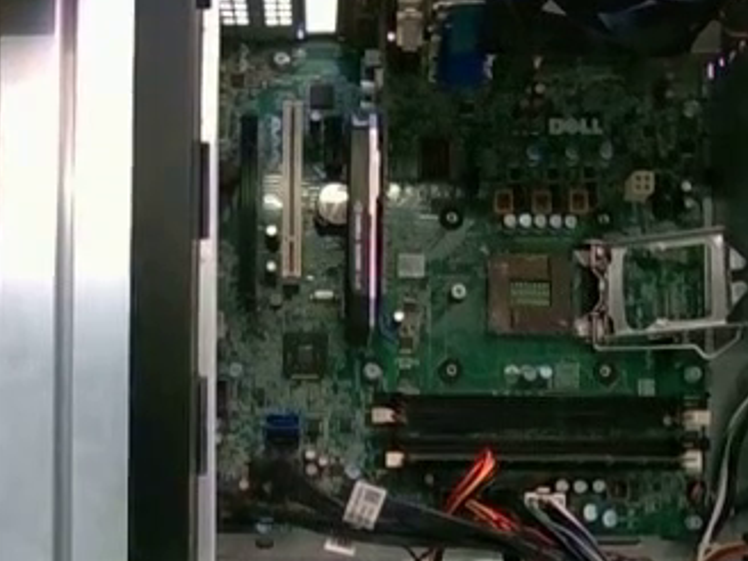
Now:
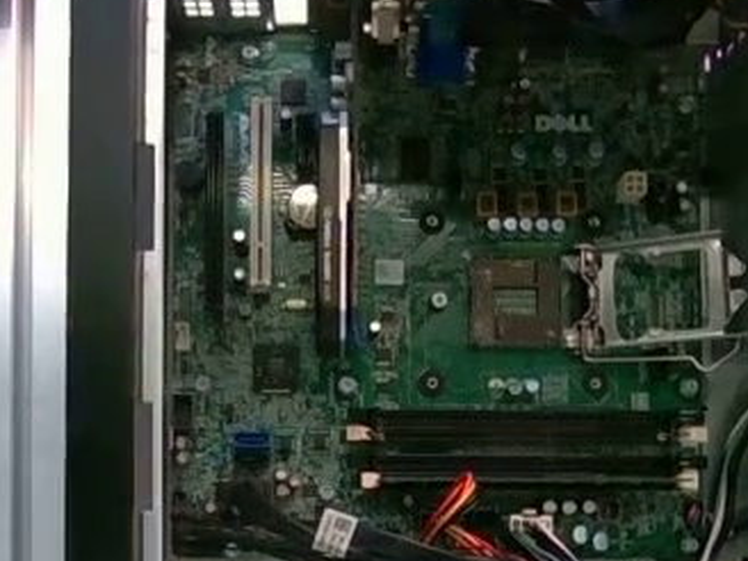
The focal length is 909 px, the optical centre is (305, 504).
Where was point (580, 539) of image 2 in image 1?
[590, 516]
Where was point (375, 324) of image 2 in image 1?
[398, 314]
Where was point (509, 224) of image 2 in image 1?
[524, 221]
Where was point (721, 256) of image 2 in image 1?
[723, 251]
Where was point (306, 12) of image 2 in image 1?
[335, 22]
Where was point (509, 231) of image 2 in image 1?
[524, 227]
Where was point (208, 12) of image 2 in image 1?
[244, 21]
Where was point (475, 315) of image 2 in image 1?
[492, 306]
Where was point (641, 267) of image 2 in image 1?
[648, 261]
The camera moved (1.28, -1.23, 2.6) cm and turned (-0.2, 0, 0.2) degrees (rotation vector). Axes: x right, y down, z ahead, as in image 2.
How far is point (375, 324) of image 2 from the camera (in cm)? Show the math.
Match in image 1: (398, 314)
Lens distortion: small
Without the rotation = (398, 314) rotated by (0.2, 0, -0.2) degrees = (397, 310)
Parallax in x = 397 - 375 = 22 px
Pixels from centre = 397 - 305 = 92 px
Depth = (focal length * move right - pixels from centre * move ahead) / parallax = (909 * 1.28 - 92 * 2.6) / 22 = (1163.52 - 239.2) / 22 = 924.32 / 22 = 42.0 cm
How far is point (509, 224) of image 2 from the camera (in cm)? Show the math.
Match in image 1: (524, 221)
Lens distortion: small
Without the rotation = (524, 221) rotated by (0.2, 0, -0.2) degrees = (523, 217)
Parallax in x = 523 - 509 = 14 px
Pixels from centre = 523 - 305 = 218 px
Depth = (focal length * move right - pixels from centre * move ahead) / parallax = (909 * 1.28 - 218 * 2.6) / 14 = (1163.52 - 566.8) / 14 = 596.72 / 14 = 42.6 cm
